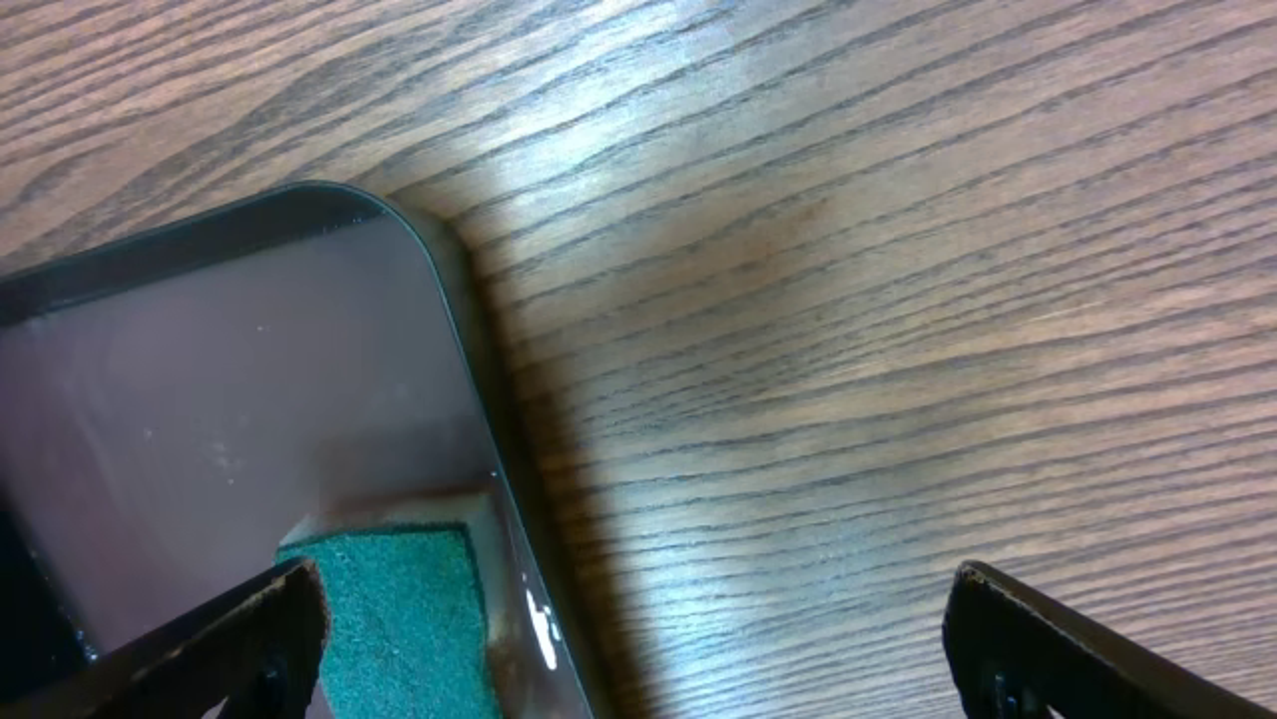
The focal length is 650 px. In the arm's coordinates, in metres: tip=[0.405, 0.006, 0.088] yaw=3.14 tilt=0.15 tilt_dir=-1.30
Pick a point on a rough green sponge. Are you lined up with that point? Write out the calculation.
Rough green sponge: pixel (406, 666)
Where the gripper would land: (647, 387)
Error right in the picture ≈ -0.065 m
Error up in the picture ≈ -0.073 m
Picture right, in the arm's axes = (cos(yaw), sin(yaw)) = (cos(3.14), sin(3.14)) = (-1.000, 0.002)
Picture up, in the arm's axes = (-sin(yaw), cos(yaw)) = (-0.002, -1.000)
Move = error right × picture right + error up × picture up = -0.065 × (-1.000, 0.002) + (-0.073) × (-0.002, -1.000) = (0.065, 0.073) m
New position = tip + move = (0.405, 0.006) + (0.065, 0.073) = (0.470, 0.079) m
Length of the move = √(0.065² + 0.073²) = 0.098 m
Lined up (within 0.02 m)? 0.098 ≥ 0.02, so no
